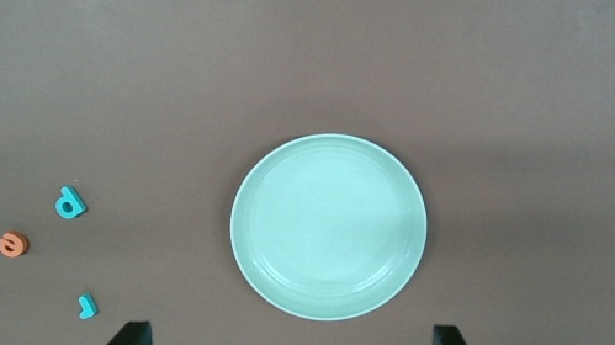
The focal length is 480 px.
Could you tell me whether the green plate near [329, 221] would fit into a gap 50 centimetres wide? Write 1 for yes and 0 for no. 1
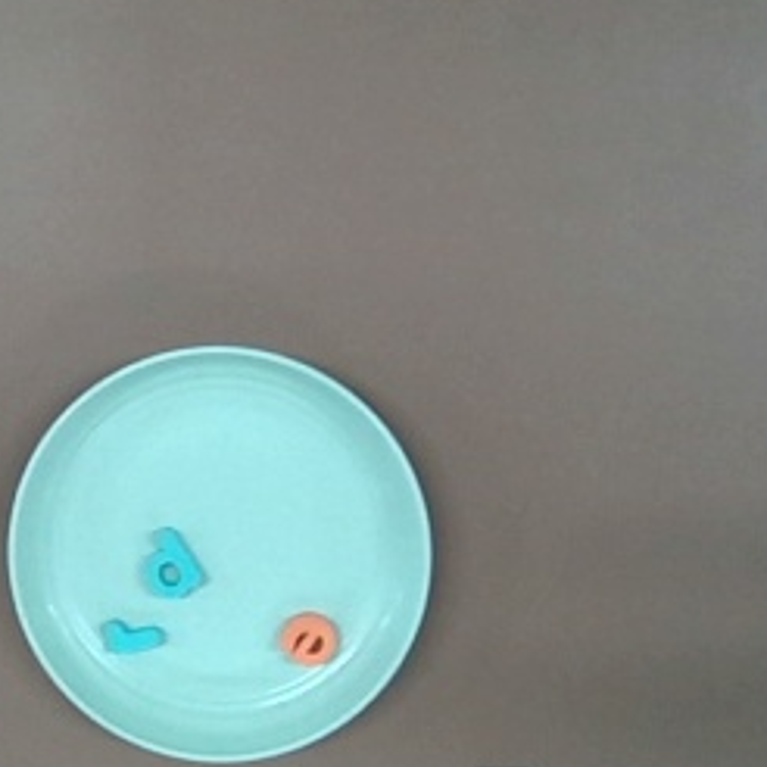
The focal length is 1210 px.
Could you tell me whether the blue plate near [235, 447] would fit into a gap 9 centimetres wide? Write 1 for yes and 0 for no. 0
